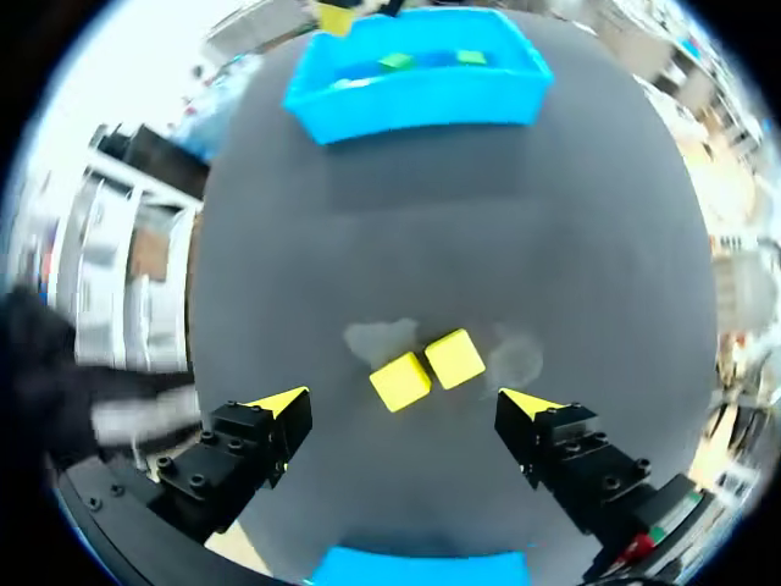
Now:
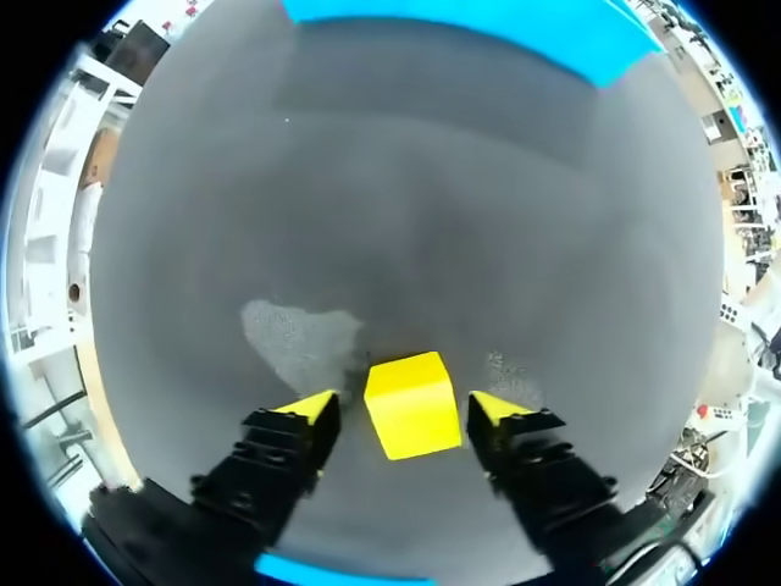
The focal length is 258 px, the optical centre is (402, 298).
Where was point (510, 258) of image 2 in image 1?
[490, 266]
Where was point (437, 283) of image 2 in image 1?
[453, 291]
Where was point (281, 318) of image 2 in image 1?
[370, 331]
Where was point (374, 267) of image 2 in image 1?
[417, 291]
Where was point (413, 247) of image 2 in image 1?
[435, 275]
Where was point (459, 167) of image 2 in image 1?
[448, 225]
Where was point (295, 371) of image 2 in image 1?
[383, 362]
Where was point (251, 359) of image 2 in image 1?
[354, 362]
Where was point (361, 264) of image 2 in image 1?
[410, 291]
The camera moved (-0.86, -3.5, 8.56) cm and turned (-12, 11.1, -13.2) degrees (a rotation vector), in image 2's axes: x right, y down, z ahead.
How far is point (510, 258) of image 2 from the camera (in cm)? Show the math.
Match in image 1: (490, 266)
Lens distortion: too large to triangulate
Depth: about 10.9 cm
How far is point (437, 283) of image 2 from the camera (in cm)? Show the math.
Match in image 1: (453, 291)
Lens distortion: small
Corrected for the turn = (453, 291) rotated by (12, -11.1, 13.2) degrees = (410, 243)
Shift in y = 243 - 283 = -40 px
Pixels from centre = 243 - 298 = -55 px
Depth = (focal length * move down - pixels from centre * move ahead) / shift = (258 * (-3.5) - (-55) * 8.56) / (-40) = (-903 - (-470.8)) / (-40) = -432.2 / (-40) = 10.8 cm
